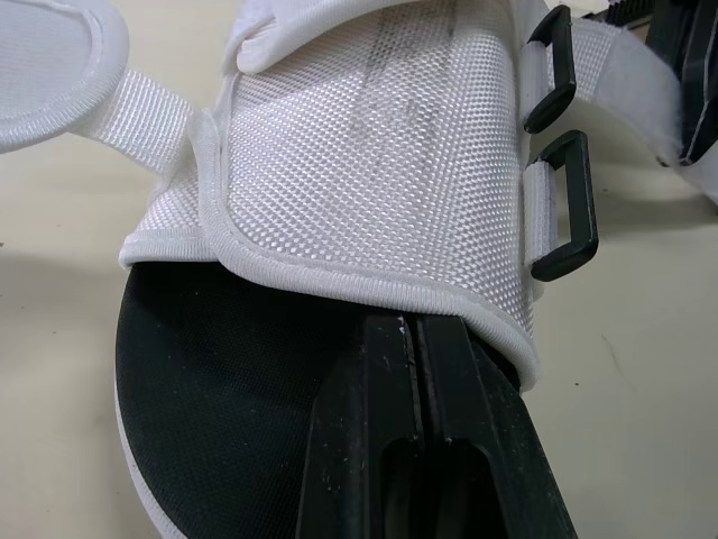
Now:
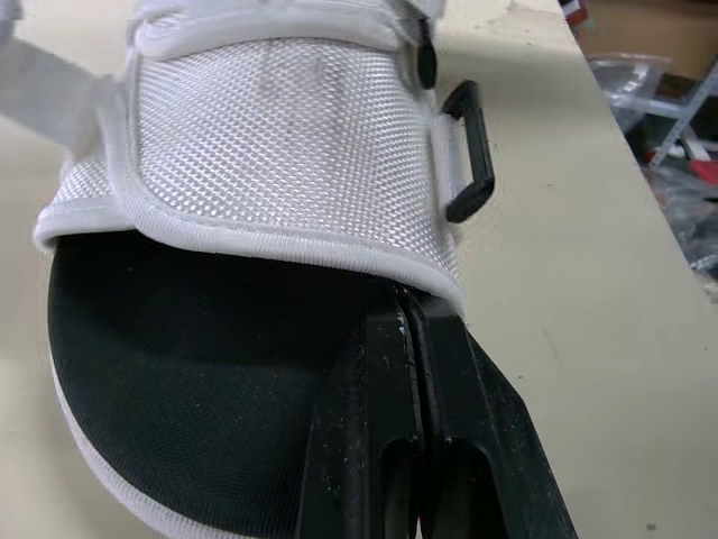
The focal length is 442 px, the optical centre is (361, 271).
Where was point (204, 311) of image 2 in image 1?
moved
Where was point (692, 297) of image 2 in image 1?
out of view
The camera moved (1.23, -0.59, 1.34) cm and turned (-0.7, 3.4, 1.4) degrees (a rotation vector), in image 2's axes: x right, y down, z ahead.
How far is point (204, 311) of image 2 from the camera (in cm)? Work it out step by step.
Same point in image 1: it moved, so can't triangulate
Estimated depth: about 9.4 cm
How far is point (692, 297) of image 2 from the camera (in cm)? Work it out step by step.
Same point in image 1: out of view, so can't triangulate
Estimated depth: about 14.2 cm
